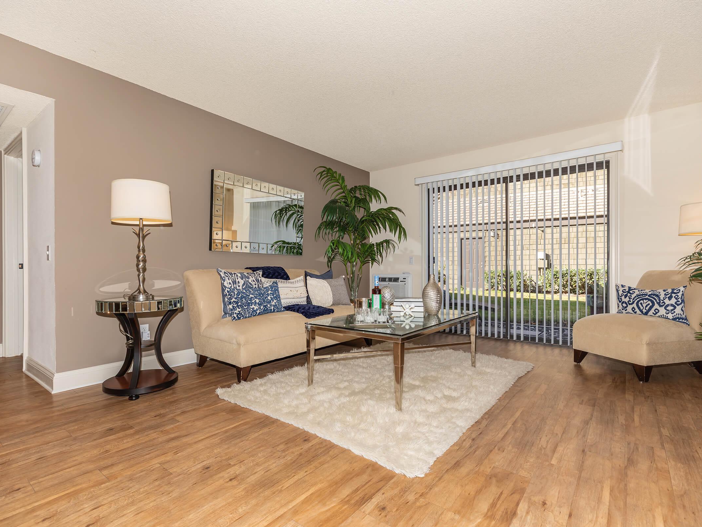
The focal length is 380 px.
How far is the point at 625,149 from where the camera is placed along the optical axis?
13.8 feet

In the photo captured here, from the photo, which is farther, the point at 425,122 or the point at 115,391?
the point at 425,122

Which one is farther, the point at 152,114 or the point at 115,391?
the point at 152,114

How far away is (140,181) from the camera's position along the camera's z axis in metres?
2.63

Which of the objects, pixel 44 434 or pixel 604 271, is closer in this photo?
pixel 44 434

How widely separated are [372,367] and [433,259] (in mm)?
2730

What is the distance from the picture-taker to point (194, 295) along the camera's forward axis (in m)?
3.17

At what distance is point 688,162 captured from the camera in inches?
154

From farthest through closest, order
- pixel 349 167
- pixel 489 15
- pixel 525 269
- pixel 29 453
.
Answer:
pixel 349 167
pixel 525 269
pixel 489 15
pixel 29 453

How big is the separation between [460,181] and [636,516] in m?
4.46

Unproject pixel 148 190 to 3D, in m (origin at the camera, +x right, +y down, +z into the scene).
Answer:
(-1.45, -0.52, 2.65)

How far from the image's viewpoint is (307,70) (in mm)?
3048

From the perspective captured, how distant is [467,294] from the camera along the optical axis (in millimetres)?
5211

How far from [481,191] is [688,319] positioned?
2613 mm

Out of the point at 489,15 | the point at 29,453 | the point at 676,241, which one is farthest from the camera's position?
the point at 676,241

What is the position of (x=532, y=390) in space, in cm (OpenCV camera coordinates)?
(131, 93, 281)

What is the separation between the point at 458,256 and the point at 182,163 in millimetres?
3649

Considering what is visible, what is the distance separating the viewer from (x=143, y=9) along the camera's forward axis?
2257 mm

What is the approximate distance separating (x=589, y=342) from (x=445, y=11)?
289cm

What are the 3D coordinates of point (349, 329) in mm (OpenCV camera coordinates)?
(-13, 457, 2611)

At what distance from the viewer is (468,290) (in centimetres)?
520

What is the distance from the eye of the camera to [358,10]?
235 centimetres

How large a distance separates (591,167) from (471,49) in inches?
98.7
